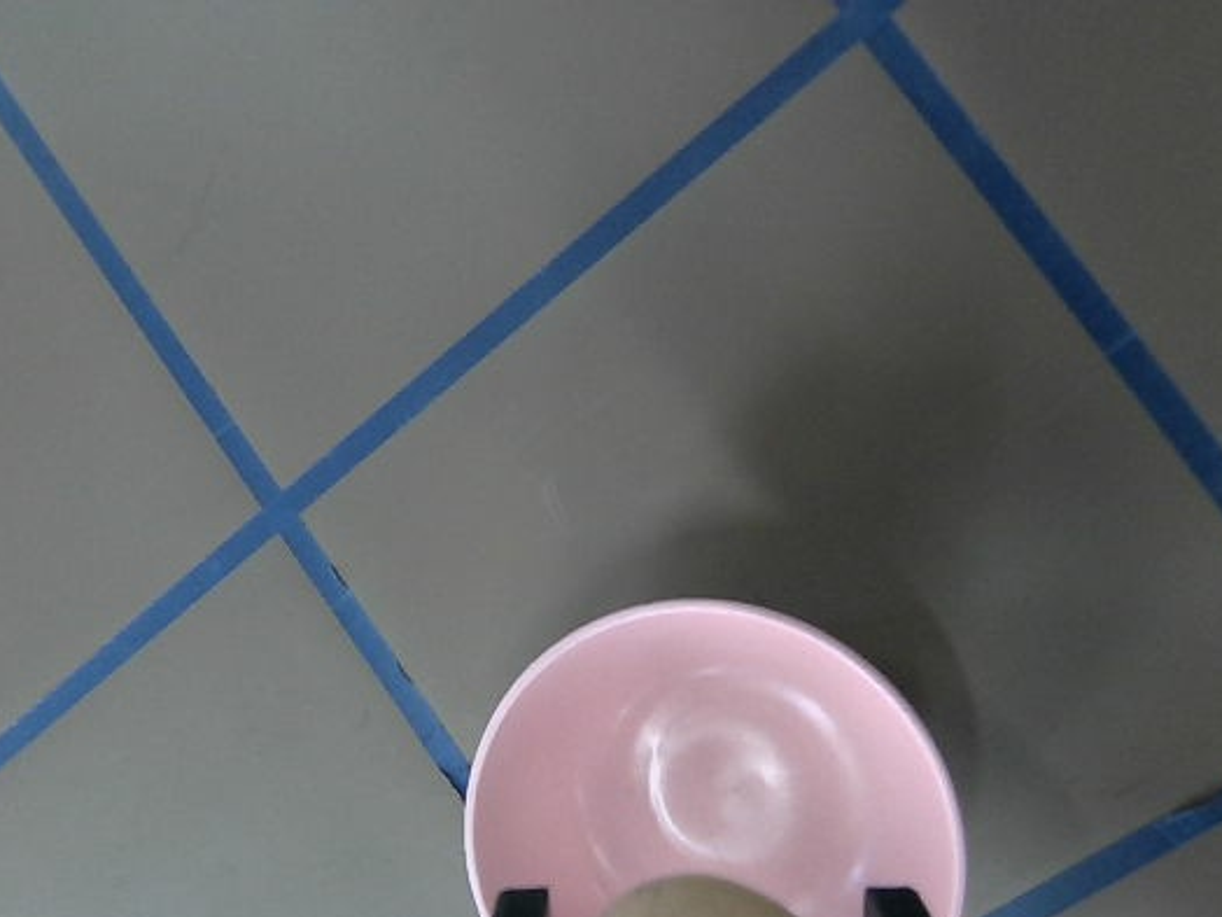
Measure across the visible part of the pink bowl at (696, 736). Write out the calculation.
Actual span ≈ 13.5 cm
Opposite edges: (470, 790), (952, 794)
Span in pixels = √((952 - 470)² + (794 - 790)²) = 482 px
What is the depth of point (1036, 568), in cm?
31.7
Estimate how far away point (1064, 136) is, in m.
0.304
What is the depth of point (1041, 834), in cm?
32.3
